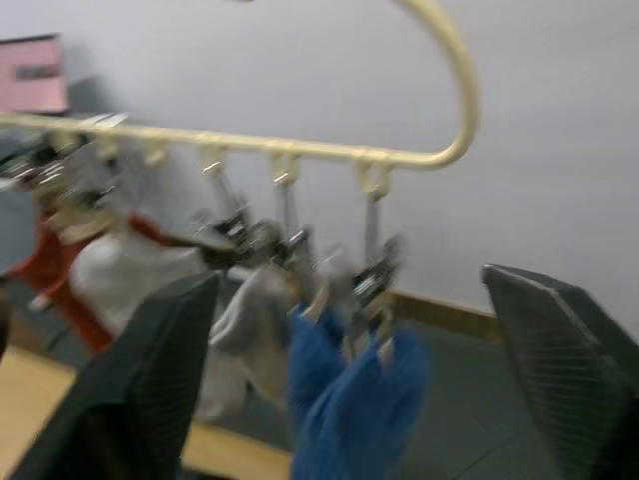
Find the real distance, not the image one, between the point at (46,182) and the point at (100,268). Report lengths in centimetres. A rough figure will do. About 8 cm
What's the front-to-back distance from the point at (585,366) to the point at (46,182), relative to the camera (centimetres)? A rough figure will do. About 20 cm
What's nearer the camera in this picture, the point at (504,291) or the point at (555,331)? The point at (555,331)
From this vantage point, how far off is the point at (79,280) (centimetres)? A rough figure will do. About 32 cm
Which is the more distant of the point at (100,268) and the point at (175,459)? The point at (100,268)
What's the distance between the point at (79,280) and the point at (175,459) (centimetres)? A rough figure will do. About 29 cm
